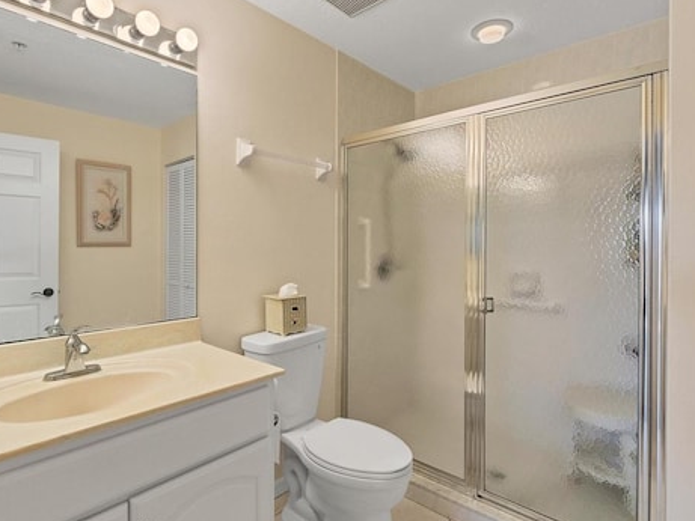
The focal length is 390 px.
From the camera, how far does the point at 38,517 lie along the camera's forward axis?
0.76m

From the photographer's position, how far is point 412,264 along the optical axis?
2.11 m

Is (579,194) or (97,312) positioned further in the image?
(579,194)

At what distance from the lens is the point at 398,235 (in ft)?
7.04

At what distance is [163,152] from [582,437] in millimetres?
1975

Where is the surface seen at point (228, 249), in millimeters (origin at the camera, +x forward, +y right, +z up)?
(1693, -525, 52)

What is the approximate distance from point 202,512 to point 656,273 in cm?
160

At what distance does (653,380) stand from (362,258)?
134 cm

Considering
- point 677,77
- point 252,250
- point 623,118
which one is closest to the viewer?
point 677,77

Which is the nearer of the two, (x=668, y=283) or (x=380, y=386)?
(x=668, y=283)

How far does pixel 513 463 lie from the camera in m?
1.80

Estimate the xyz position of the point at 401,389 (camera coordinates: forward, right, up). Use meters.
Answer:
(2.18, 0.29, -0.69)

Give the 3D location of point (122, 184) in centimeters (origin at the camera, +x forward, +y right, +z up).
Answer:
(135, -80, 27)

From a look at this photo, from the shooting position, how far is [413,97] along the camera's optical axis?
277 centimetres

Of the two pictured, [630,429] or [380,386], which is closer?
[630,429]

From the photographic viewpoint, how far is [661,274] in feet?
4.54

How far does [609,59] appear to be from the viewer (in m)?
2.06

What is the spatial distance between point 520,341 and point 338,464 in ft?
3.04

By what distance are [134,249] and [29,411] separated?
1.94 ft

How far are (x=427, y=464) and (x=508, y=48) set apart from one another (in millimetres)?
2278

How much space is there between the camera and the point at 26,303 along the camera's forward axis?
115 cm

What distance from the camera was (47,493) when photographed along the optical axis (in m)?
0.77

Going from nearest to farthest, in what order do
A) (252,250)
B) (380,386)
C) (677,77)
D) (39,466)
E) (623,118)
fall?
(39,466) < (677,77) < (623,118) < (252,250) < (380,386)
